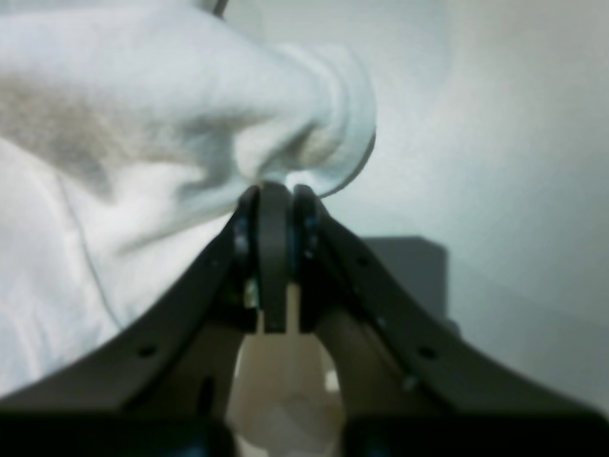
From the lens, the table located at (535, 159) is about 115 millimeters away.
From the lens, the surface at (543, 84) is about 112 millimeters away.
From the lens, the surface at (503, 242) is about 120 millimeters away.
From the lens, the surface at (278, 219) is about 93 millimeters away.
From the lens, the surface at (210, 271) is about 81 millimeters away.
From the lens, the surface at (442, 387) is about 51 millimeters away.
From the look of it, the surface at (524, 279) is 120 millimeters from the camera.
The distance separating the table located at (535, 159) and the surface at (503, 242) is roughly 30 millimeters.
